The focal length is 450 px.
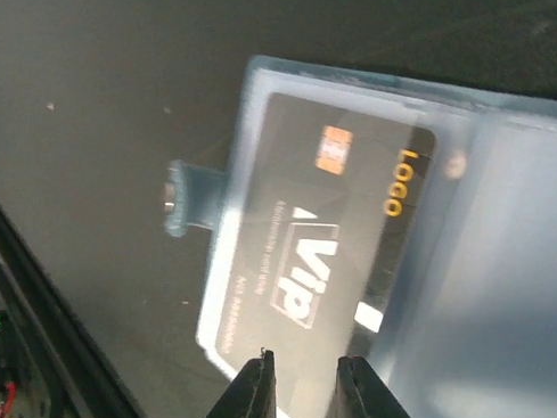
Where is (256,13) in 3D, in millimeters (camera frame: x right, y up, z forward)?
(-7, 67, 155)

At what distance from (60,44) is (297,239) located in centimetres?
25.7

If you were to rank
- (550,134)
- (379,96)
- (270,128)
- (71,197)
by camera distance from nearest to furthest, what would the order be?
(550,134) → (379,96) → (270,128) → (71,197)

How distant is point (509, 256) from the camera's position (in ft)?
0.271

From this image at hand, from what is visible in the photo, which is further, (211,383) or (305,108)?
(211,383)

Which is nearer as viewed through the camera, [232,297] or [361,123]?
[361,123]

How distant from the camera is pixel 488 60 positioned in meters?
0.097

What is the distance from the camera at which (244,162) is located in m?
0.137

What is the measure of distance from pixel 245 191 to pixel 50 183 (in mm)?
227

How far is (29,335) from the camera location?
312mm

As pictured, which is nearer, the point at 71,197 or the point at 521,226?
the point at 521,226

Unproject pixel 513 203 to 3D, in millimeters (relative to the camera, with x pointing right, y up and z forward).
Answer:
(44, 1, 82)

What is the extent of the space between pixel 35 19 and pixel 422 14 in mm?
328

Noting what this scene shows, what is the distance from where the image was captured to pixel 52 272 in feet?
1.004

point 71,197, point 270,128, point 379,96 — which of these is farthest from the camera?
point 71,197

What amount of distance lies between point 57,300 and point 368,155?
0.274 meters

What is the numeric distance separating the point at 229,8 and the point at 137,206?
101 millimetres

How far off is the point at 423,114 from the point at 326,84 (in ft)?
0.095

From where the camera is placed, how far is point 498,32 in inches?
3.77

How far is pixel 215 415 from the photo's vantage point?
0.217 ft

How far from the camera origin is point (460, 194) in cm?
9.0

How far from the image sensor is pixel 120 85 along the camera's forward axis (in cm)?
23.1

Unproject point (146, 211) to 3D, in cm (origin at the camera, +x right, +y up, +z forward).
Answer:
(-6.1, -0.1, 20.8)
